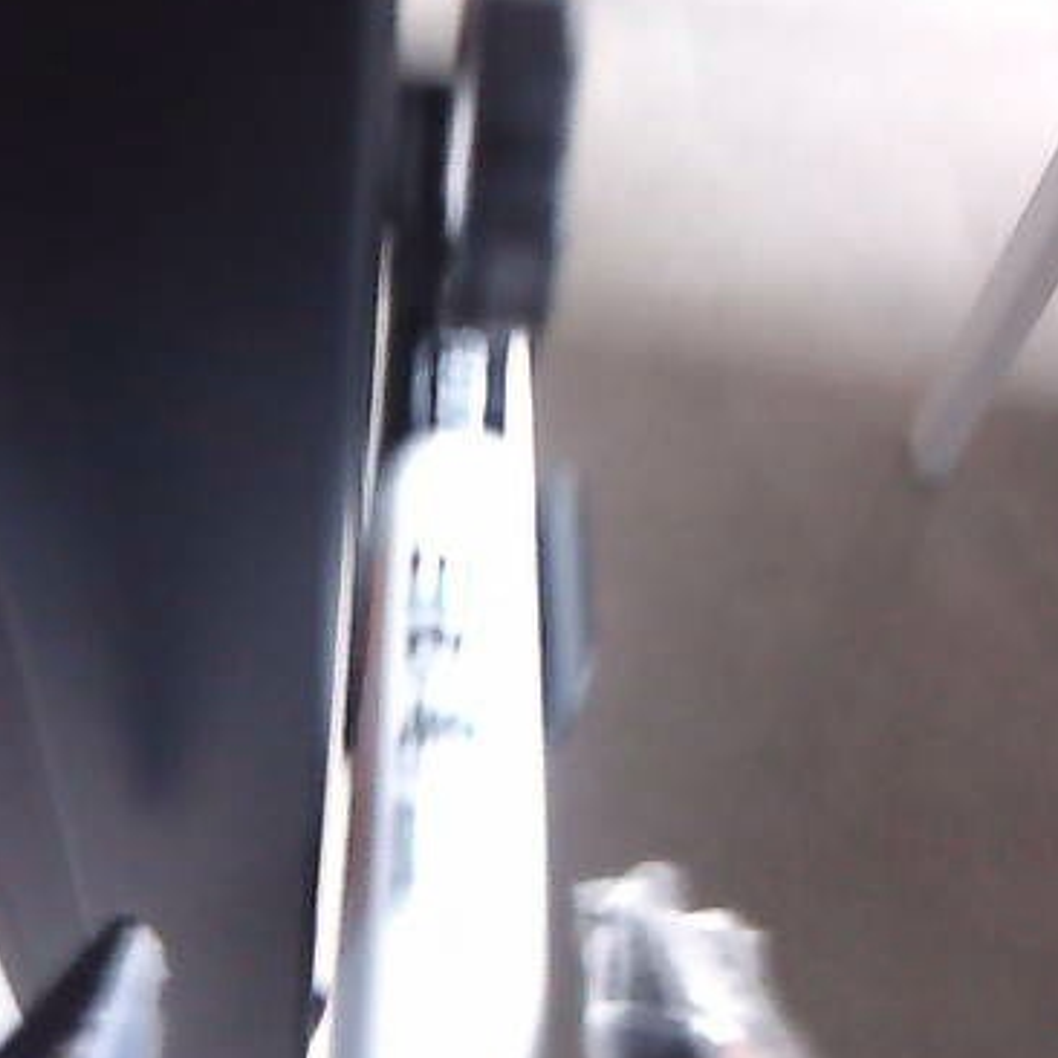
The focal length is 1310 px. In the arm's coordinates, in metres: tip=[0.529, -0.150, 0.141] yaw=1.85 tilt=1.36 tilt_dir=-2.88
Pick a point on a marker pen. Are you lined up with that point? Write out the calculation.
Marker pen: at (429, 799)
Going straight down, the gripper lands at: (379, 929)
Gap right in the picture ≈ 0.003 m
Gap up in the picture ≈ 0.005 m
Picture right, in the arm's axes = (cos(yaw), sin(yaw)) = (cos(1.85), sin(1.85)) = (-0.276, 0.961)
Picture up, in the arm's axes = (-sin(yaw), cos(yaw)) = (-0.961, -0.276)
Move = gap right * picture right + gap up * picture up = 0.003 * (-0.276, 0.961) + 0.005 * (-0.961, -0.276) = (-0.006, 0.002) m
Target = tip + move = (0.529, -0.150) + (-0.006, 0.002) = (0.523, -0.148) m
Length of the move = sqrt((-0.006)^2 + 0.002^2) = 0.006 m
Lined up (within 0.02 m)? 0.006 < 0.02, so yes
